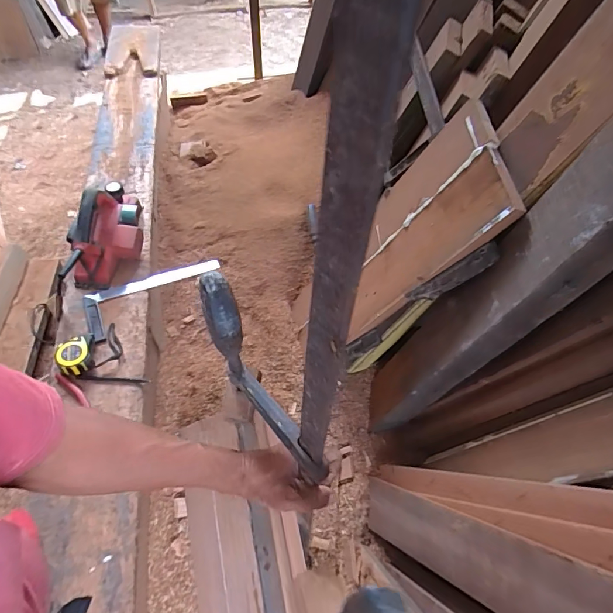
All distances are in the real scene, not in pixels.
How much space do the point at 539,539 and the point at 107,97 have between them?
162.1cm

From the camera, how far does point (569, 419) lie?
55.7 centimetres

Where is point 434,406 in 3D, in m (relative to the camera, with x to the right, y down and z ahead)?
(0.268, 0.209, 0.867)

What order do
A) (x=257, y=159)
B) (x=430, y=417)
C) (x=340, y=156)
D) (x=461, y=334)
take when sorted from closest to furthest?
(x=340, y=156) < (x=461, y=334) < (x=430, y=417) < (x=257, y=159)

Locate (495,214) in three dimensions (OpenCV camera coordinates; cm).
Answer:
(26.8, -13.0, 58.9)

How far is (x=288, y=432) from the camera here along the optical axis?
0.433 m

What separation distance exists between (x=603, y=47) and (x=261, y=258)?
90.1 centimetres

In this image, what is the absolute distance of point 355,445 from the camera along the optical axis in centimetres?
101.6

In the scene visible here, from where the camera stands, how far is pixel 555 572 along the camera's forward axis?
490mm

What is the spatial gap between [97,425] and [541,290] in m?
0.548

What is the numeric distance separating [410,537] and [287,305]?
2.144 feet

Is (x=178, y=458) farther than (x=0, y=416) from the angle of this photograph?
Yes

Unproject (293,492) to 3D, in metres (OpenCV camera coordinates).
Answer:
(-0.014, 0.203, 0.454)

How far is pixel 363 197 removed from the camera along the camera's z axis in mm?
164

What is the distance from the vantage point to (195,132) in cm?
162.8

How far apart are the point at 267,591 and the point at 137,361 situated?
0.480 m

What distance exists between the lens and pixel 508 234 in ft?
2.032

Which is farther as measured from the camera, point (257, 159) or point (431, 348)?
point (257, 159)

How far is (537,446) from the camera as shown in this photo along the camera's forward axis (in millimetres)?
595

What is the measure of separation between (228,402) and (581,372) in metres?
0.465

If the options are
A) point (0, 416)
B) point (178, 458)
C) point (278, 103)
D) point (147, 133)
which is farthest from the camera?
point (278, 103)

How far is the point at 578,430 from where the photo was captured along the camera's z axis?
53.6 cm

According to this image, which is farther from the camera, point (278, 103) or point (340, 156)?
point (278, 103)
